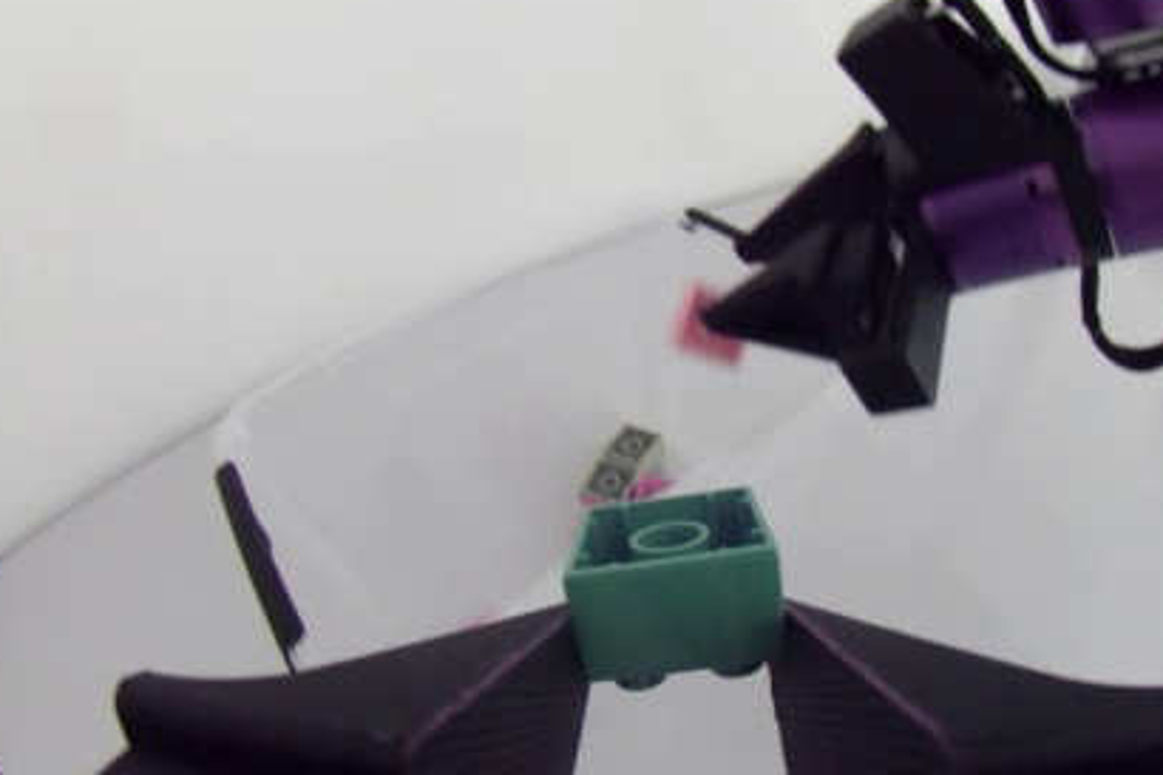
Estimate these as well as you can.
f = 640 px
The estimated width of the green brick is 32mm.
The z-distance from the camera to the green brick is 93mm.
